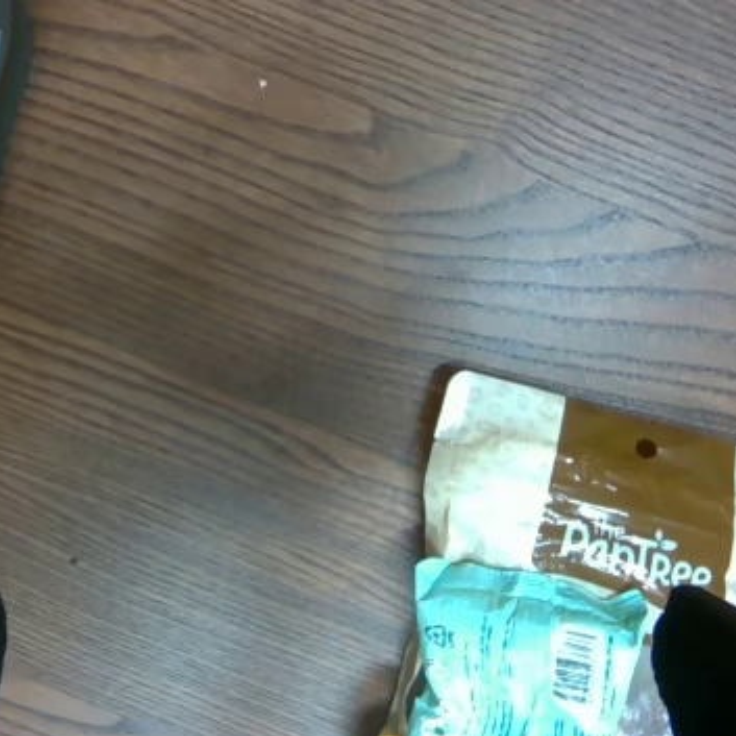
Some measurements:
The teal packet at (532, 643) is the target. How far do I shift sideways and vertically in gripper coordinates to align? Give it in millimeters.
Shift 75 mm to the right and 115 mm down.
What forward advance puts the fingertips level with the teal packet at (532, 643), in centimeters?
The teal packet at (532, 643): 10.0 cm.
